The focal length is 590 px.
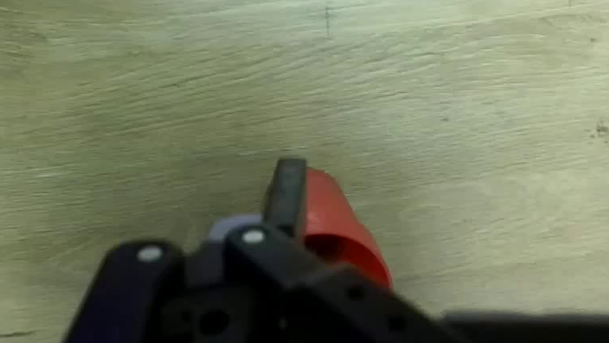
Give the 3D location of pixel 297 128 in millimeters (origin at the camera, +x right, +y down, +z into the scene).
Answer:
(-4, -27, 370)

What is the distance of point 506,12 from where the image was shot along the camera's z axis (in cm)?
35.4

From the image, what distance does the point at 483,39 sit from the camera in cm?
35.9

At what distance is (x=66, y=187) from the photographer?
372 mm

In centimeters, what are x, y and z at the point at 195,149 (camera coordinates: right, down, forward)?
(-6.7, -1.4, 37.0)

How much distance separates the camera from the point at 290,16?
0.345 m

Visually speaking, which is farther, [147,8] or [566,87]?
[566,87]

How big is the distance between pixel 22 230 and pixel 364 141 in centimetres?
22.0

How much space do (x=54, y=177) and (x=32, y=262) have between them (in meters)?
0.060

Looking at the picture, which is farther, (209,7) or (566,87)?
(566,87)

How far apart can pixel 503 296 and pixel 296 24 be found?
0.791ft

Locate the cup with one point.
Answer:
(334, 210)

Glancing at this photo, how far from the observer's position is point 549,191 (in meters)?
0.398

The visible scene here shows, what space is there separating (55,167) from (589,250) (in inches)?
14.26

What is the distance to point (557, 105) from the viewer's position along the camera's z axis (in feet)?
1.239

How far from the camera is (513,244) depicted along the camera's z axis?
1.341ft

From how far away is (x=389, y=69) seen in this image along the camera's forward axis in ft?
1.184
